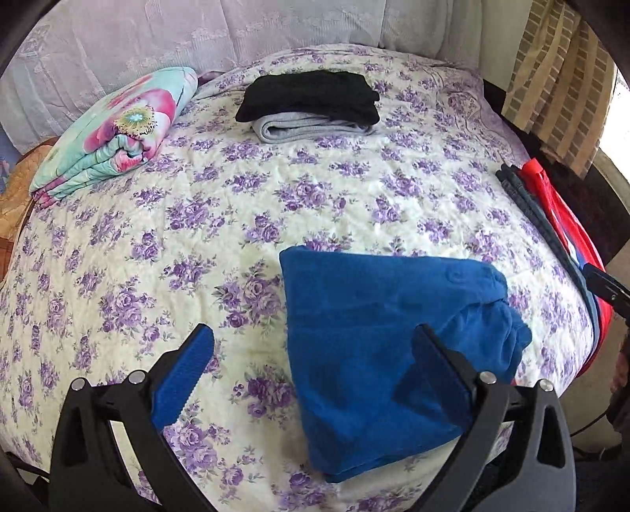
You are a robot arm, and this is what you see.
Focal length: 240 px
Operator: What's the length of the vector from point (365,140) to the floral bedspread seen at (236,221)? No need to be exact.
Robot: 12 inches
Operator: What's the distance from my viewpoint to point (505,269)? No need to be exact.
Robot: 10 inches
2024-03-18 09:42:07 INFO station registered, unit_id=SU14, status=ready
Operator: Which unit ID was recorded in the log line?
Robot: The log line recorded the unit ID SU14.
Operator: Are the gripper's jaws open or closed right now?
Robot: The gripper is open, with its two fingers spread apart.
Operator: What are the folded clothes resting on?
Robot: They are on a bed covered with a white sheet with purple flowers.
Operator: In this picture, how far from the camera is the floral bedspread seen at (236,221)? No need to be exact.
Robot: 12 inches
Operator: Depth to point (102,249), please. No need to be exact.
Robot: 10 inches
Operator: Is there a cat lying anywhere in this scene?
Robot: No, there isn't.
